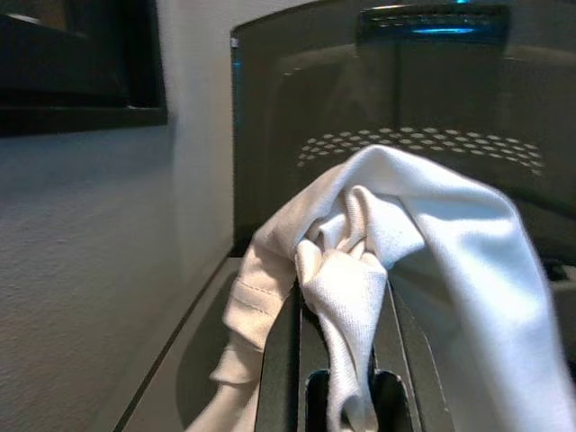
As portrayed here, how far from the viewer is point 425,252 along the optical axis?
9.4cm

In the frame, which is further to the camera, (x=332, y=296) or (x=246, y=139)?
(x=246, y=139)

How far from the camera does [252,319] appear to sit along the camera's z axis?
0.120 metres

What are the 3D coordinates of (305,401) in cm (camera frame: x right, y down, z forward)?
(0.2, 3.2, 6.3)

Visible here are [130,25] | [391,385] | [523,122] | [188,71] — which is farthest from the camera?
[188,71]

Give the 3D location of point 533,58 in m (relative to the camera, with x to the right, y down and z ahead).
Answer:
(0.239, -0.154, 0.360)

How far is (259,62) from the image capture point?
1.329 ft

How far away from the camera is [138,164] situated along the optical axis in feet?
1.712

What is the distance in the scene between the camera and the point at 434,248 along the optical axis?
9.1 centimetres

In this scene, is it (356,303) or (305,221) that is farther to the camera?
(305,221)

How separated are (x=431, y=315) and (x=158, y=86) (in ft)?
1.750

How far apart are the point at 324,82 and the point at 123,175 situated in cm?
29.2

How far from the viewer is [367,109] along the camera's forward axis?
0.399 metres

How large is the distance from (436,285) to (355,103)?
1.103ft

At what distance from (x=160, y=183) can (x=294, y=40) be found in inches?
12.49

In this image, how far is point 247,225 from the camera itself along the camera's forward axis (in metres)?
0.446

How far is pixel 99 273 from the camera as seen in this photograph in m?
0.453
